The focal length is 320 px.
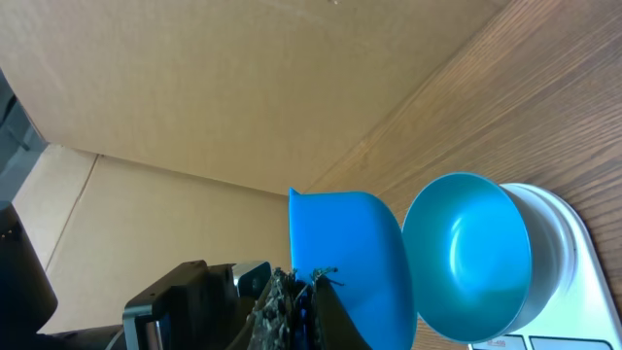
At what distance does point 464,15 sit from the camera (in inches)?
18.29

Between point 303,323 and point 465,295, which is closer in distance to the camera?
point 303,323

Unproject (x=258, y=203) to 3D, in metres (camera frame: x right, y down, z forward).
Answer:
(-0.169, 0.103, 1.065)

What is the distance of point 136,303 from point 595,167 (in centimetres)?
40.0

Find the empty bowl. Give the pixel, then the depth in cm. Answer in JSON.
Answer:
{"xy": [466, 257], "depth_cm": 37.9}

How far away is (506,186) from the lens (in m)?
0.356

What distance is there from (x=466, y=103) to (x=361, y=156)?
30.2 centimetres

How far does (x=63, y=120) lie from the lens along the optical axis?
70.9 centimetres

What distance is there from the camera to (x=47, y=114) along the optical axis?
2.267 feet

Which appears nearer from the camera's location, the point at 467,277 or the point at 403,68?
the point at 467,277

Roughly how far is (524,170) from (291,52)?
15.29 inches

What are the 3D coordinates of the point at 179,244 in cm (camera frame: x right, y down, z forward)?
(-38.1, 21.1, 92.8)

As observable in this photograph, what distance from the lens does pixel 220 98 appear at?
0.640m

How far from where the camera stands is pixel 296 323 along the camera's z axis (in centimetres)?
6.9

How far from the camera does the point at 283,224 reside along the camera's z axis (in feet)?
3.560

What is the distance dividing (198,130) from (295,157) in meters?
0.250

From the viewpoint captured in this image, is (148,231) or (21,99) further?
(148,231)

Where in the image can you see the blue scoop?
(345, 244)

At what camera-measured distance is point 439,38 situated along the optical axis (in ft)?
1.648
